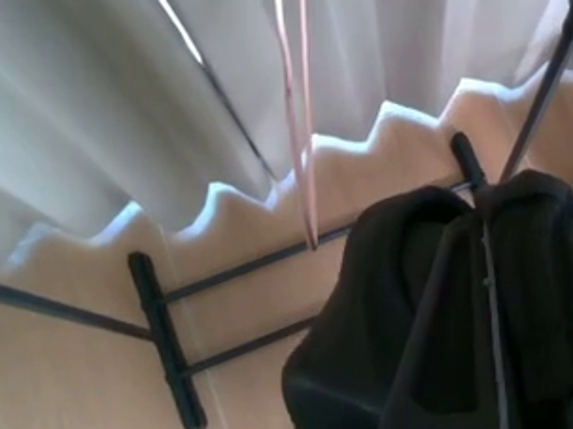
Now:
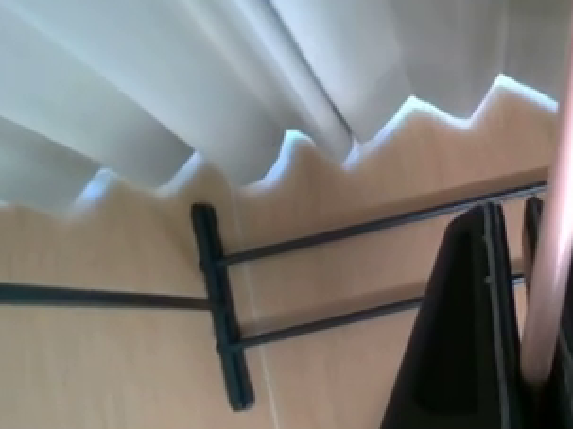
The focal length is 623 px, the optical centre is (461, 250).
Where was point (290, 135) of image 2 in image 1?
[214, 187]
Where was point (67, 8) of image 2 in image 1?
[26, 60]
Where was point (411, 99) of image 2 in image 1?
[315, 136]
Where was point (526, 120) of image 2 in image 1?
[414, 139]
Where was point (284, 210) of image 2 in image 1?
[213, 248]
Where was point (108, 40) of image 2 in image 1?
[58, 88]
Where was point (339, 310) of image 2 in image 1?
[274, 328]
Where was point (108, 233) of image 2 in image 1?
[48, 290]
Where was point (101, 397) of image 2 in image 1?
out of view
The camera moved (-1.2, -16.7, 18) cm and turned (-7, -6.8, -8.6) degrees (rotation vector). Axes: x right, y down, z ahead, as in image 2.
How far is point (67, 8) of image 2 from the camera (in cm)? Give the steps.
Match in image 1: (26, 60)
Lens distortion: small
Without the rotation = (26, 60) rotated by (7, 6.8, 8.6) degrees = (147, -67)
Shift in x = 147 - 67 = 80 px
Pixels from centre = 147 - 461 = -314 px
Depth = (focal length * move right - pixels from centre * move ahead) / shift = (623 * (-1.2) - (-314) * 18) / 80 = (-747.6 - (-5652)) / 80 = 4904.4 / 80 = 61.3 cm
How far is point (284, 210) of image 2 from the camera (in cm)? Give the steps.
Match in image 1: (213, 248)
Lens distortion: small
Without the rotation = (213, 248) rotated by (7, 6.8, 8.6) degrees = (301, 142)
Shift in y = 142 - 210 = -68 px
Pixels from centre = 142 - 250 = -108 px
Depth = (focal length * move down - pixels from centre * move ahead) / shift = (623 * (-16.7) - (-108) * 18) / (-68) = (-10404.1 - (-1944)) / (-68) = -8460.1 / (-68) = 124.4 cm
